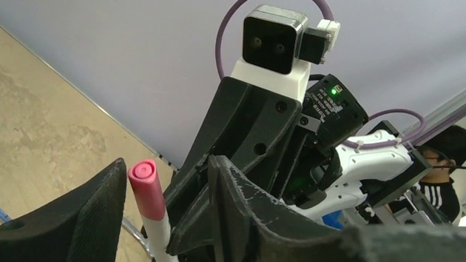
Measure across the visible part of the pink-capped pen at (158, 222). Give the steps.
True size ≈ 1.1 cm
Opposite edges: (144, 226), (168, 220)
Size in pixels = sqrt((168 - 144)^2 + (226 - 220)^2) = 25 px
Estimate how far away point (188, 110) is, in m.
0.761
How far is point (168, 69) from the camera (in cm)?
72.5
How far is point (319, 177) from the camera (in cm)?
33.7
